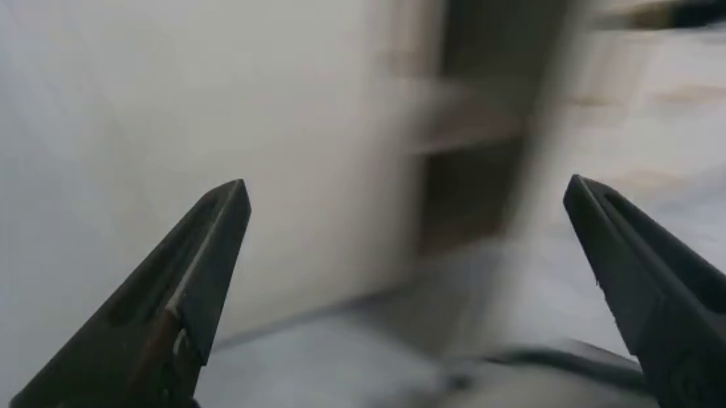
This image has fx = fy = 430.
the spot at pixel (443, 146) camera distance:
67.0 centimeters
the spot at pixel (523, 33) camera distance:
58.2 centimeters
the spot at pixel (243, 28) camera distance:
44.0 centimeters
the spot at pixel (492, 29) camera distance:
55.8 centimeters
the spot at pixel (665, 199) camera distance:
111.6 centimeters
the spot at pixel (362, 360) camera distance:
84.3 centimeters
